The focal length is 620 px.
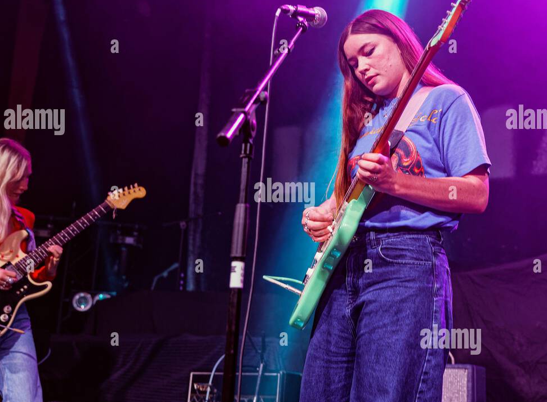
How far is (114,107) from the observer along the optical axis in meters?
8.84

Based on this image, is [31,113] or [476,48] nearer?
[476,48]

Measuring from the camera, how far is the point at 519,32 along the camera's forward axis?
6.25 metres

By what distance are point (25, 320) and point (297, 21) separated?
2422 millimetres

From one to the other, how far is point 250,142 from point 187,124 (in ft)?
23.0

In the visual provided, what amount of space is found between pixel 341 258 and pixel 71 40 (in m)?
7.56

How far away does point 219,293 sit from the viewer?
5.77 m

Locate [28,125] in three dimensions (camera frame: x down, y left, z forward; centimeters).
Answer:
(-97, 313, 798)

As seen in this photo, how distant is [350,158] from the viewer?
7.61 ft

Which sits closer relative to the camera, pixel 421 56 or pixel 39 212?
pixel 421 56

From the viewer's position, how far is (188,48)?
8787 millimetres

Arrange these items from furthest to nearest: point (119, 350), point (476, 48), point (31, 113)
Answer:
1. point (31, 113)
2. point (476, 48)
3. point (119, 350)

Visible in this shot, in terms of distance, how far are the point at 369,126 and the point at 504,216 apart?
425cm

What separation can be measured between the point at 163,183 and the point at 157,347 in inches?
157

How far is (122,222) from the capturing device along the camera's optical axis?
8.43 meters

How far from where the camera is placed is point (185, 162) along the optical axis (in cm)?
893

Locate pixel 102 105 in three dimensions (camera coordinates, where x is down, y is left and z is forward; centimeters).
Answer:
(-135, 241, 876)

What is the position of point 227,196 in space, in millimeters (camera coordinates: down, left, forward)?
(-56, 627, 8510)

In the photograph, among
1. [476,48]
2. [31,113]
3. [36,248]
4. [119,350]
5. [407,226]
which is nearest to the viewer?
[407,226]

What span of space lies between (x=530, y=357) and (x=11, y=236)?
3.68 metres

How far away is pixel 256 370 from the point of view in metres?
4.73

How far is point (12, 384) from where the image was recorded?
11.4 feet

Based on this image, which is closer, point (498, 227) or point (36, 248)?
point (36, 248)
